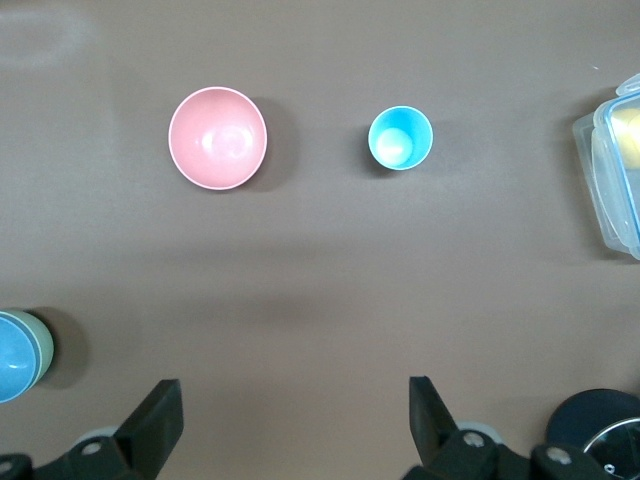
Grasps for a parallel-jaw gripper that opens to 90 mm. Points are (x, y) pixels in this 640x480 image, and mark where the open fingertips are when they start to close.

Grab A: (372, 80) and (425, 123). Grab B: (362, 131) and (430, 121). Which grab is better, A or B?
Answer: B

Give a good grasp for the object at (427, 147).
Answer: [[381, 110], [430, 157]]

